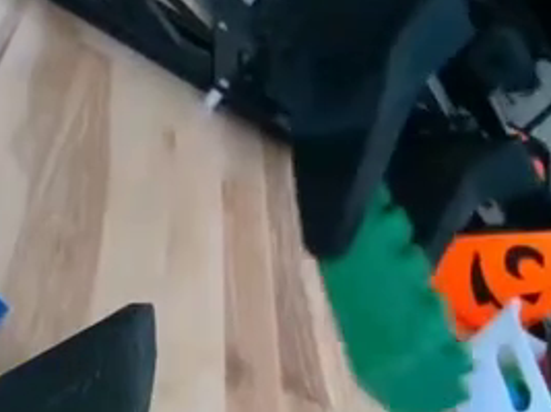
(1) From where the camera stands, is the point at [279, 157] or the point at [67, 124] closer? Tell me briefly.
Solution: The point at [67, 124], I think.
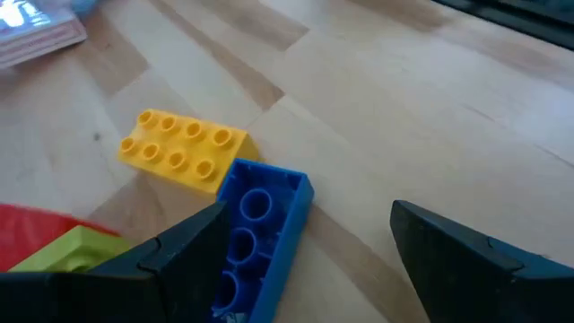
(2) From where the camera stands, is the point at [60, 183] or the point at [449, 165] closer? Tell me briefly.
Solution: The point at [449, 165], I think.
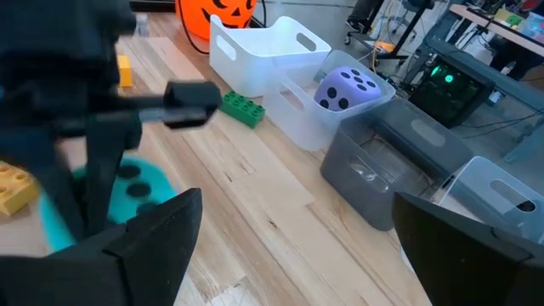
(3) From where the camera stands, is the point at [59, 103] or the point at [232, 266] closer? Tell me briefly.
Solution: The point at [59, 103], I think.
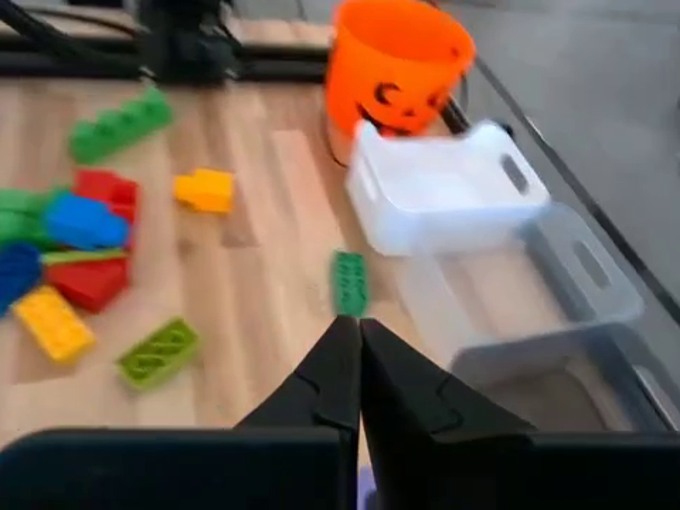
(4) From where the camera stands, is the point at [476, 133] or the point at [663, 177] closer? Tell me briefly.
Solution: The point at [476, 133], I think.
